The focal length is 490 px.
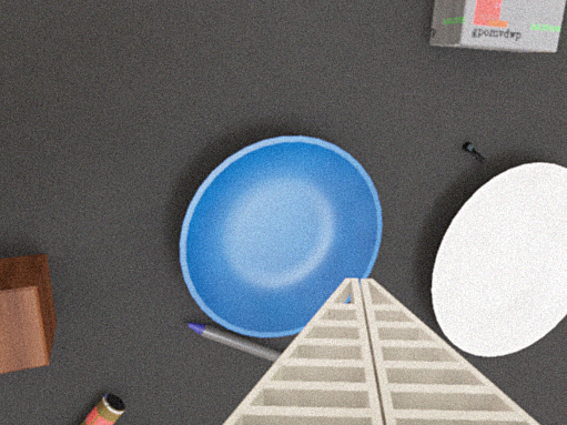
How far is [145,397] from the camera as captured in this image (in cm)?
30.7

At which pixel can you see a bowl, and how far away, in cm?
[279, 234], 29.9 cm

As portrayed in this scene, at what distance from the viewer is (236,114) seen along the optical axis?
27.2cm

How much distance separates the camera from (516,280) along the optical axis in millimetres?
377

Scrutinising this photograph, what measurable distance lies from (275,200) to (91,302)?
0.388 feet

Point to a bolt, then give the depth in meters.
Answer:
[471,149], 0.323 meters

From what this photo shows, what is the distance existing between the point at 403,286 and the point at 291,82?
0.17m

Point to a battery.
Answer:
[102,416]

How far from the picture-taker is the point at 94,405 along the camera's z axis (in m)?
0.30

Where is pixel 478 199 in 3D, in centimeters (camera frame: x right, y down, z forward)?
(13.1, -0.9, 32.4)

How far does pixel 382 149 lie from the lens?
1.013ft

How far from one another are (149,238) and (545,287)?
0.998 ft

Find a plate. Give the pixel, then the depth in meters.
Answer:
(515, 259), 0.370 meters

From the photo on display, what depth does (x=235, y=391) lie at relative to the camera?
32.7cm

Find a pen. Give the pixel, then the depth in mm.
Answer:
(235,341), 308 mm

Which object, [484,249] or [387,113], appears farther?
[484,249]

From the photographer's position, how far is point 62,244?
0.26 m

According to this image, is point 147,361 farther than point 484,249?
No

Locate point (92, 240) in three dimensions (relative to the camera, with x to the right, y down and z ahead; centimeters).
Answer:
(-10.3, 1.5, 26.8)

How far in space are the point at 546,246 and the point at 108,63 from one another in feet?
1.11

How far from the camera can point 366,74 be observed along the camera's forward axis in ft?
0.95

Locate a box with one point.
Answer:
(498, 7)
